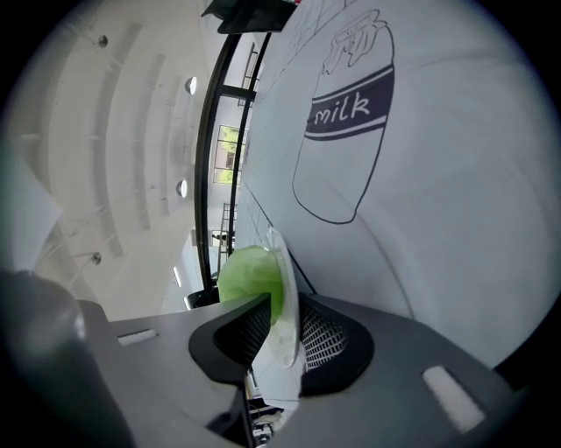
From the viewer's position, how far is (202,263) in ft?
2.830

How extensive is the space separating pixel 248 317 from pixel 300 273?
0.191ft

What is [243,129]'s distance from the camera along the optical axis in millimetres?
644

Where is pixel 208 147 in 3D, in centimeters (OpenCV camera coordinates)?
(-40.2, -43.1, 61.9)

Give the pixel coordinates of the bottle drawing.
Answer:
[343,131]

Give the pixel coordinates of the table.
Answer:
[473,174]

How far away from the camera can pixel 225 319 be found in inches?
2.36

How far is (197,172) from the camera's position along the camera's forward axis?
0.648 meters

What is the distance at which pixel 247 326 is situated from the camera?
0.073 m

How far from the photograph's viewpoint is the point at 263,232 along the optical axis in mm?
230

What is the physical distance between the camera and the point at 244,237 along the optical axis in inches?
17.10

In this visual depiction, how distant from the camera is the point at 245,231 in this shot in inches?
16.07

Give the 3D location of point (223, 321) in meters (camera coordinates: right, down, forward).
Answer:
(-0.031, 0.052, 0.058)
